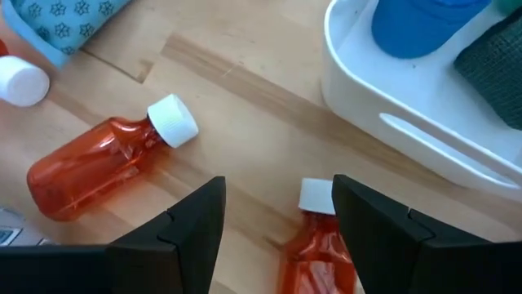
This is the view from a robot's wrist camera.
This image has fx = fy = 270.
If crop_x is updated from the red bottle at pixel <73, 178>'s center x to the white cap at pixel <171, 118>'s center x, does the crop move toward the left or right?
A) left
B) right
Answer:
B) right
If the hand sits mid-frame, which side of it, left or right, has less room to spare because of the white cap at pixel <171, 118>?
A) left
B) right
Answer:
A) left
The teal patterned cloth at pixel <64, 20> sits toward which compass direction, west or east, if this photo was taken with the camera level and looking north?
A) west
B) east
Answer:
A) west
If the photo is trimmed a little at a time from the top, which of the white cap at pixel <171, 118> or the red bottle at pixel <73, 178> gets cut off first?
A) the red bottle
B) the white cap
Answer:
B) the white cap
